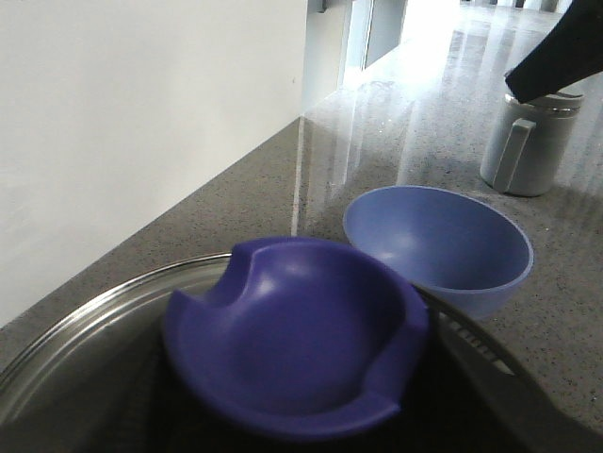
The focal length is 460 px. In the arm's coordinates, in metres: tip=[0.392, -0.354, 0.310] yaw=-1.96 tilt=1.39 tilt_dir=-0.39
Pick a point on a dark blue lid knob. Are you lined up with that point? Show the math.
Dark blue lid knob: pixel (297, 330)
Going straight down, the gripper lands at: (300, 339)
Gap right in the picture ≈ 0.000 m
Gap up in the picture ≈ -0.007 m
Picture right, in the arm's axes = (cos(yaw), sin(yaw)) = (cos(-1.96), sin(-1.96)) = (-0.379, -0.925)
Picture up, in the arm's axes = (-sin(yaw), cos(yaw)) = (0.925, -0.379)
Move = gap right × picture right + gap up × picture up = 0.000 × (-0.379, -0.925) + (-0.007) × (0.925, -0.379) = (-0.006, 0.003) m
New position = tip + move = (0.392, -0.354) + (-0.006, 0.003) = (0.386, -0.351) m
Length of the move = √((-0.006)² + 0.003²) = 0.007 m
Lined up (within 0.02 m)? 0.007 < 0.02, so yes
